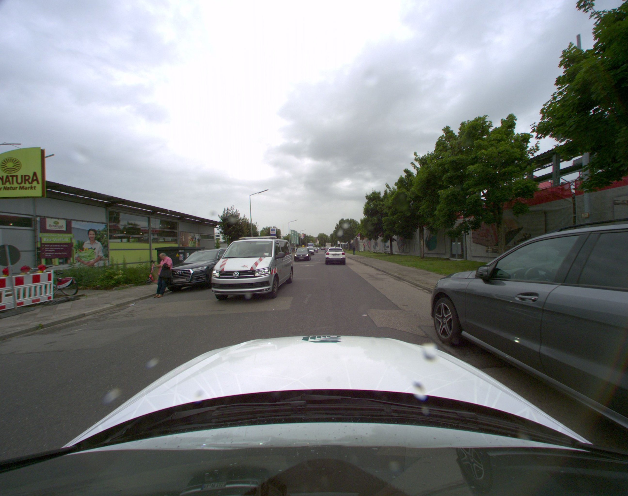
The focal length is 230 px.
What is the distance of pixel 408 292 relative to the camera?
8.06 metres

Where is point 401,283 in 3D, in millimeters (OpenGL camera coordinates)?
(3600, -1590, -10205)

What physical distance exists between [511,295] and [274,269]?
607 centimetres

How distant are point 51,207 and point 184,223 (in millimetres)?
11832

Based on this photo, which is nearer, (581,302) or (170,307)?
(581,302)

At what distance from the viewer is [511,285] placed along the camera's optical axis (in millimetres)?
2534

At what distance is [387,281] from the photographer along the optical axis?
10848mm

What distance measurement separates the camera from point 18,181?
8136 mm

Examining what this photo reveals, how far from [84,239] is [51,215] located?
198cm

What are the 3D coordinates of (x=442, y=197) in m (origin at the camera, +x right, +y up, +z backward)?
(6.38, 2.48, -12.11)

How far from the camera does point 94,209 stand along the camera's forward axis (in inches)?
574

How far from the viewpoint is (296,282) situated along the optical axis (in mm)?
10428

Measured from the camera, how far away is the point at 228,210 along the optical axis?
27.7 m

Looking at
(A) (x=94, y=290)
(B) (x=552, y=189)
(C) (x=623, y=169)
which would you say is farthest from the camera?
(B) (x=552, y=189)

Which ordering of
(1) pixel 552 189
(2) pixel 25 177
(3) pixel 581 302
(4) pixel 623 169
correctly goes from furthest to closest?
(1) pixel 552 189
(2) pixel 25 177
(4) pixel 623 169
(3) pixel 581 302

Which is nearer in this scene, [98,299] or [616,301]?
[616,301]

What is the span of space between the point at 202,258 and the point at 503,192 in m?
16.7

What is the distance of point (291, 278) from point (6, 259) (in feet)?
41.6

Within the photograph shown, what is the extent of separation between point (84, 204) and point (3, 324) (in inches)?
436

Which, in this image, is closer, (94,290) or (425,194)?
(94,290)

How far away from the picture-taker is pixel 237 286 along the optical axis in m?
6.97

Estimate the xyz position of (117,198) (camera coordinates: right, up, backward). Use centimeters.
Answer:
(-1235, 292, -1442)

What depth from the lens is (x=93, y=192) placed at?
42.2 feet
